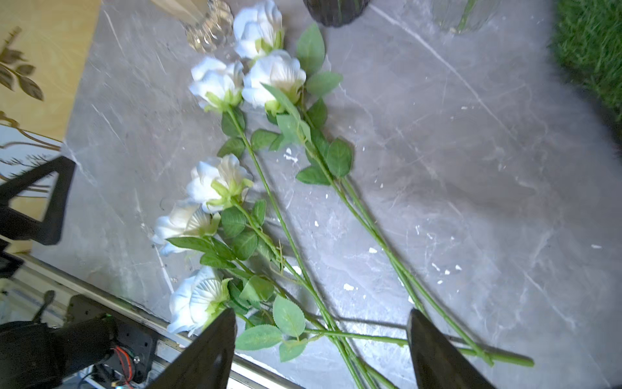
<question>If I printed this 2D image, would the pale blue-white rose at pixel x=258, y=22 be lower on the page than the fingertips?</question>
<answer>No.</answer>
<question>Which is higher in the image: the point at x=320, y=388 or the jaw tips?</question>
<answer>In the image, the jaw tips appear higher than the point at x=320, y=388.</answer>
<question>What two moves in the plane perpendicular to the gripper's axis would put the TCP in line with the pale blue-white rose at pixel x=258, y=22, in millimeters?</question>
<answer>The gripper should go 84 mm left and 152 mm up.</answer>
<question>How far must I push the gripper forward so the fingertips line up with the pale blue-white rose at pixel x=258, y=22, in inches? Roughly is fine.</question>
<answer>Roughly 12 in ahead of the tips.</answer>
